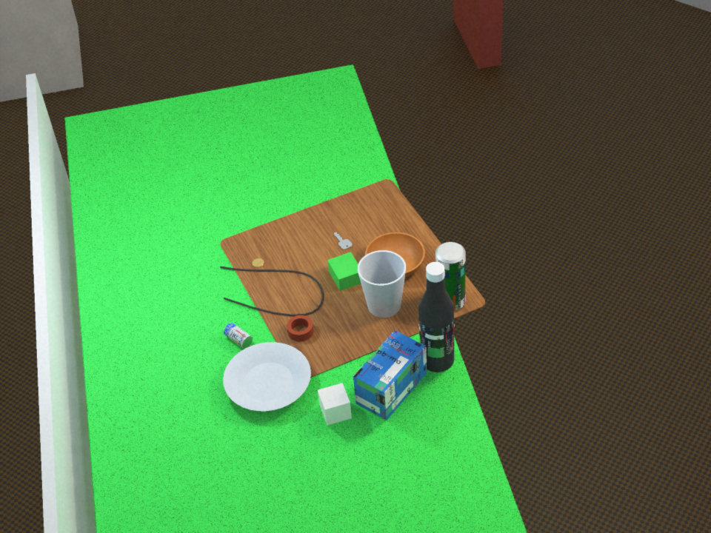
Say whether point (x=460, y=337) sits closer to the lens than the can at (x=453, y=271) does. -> no
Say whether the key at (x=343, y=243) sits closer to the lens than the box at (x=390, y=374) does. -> no
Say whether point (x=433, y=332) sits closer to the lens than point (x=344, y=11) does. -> yes
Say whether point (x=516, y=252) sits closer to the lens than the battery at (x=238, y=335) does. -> no
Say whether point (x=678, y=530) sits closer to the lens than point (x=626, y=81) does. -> yes
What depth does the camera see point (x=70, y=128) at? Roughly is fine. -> about 2.6 meters
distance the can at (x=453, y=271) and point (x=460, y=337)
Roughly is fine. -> about 1.1 meters
